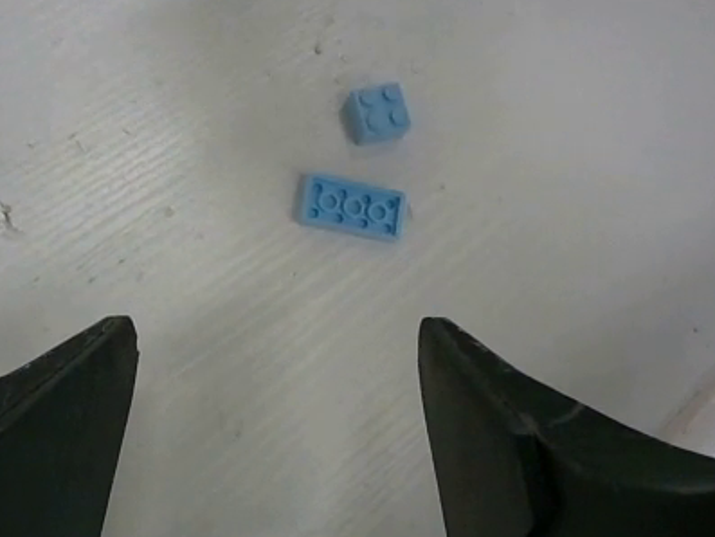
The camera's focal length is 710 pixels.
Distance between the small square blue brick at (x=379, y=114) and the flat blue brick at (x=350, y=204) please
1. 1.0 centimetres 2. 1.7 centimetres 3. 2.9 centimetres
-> 3. 2.9 centimetres
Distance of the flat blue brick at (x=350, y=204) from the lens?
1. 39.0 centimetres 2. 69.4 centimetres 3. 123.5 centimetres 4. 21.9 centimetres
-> 4. 21.9 centimetres
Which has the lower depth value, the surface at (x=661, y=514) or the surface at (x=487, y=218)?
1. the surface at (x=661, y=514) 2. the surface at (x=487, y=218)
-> 1. the surface at (x=661, y=514)
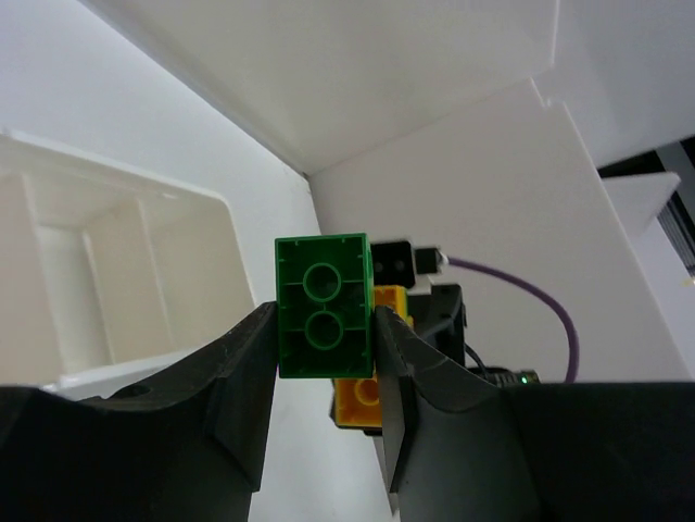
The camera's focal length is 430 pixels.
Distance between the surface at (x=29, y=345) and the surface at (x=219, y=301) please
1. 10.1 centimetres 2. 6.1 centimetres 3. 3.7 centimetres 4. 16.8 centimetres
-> 4. 16.8 centimetres
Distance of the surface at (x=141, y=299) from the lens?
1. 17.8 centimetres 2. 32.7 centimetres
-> 2. 32.7 centimetres
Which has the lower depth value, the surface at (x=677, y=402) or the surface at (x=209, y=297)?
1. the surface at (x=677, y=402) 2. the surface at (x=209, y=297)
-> 1. the surface at (x=677, y=402)
